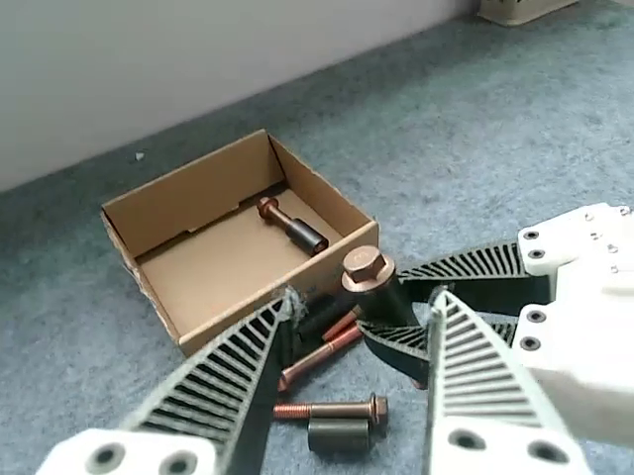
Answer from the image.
### Determine the physical width of the copper-coloured hex-head bolt at column 369, row 269. A rough figure will do.
2 cm.

### Distance of the copper-coloured hex-head bolt at column 369, row 269 from the lens? A rough figure will do.
16 cm.

